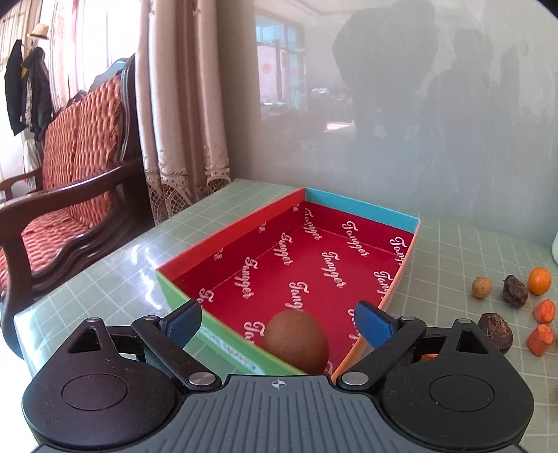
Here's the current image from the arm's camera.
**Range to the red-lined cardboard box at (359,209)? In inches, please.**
Somewhere near 12.9 inches.

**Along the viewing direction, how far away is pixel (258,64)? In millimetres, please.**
It's roughly 487 millimetres from the lens.

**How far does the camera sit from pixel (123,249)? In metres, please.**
Approximately 0.339 metres.

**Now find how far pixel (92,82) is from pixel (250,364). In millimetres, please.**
My estimate is 1235 millimetres.

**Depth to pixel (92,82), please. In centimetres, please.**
Roughly 73.9 centimetres from the viewpoint.

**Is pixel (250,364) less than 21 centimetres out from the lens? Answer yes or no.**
Yes.

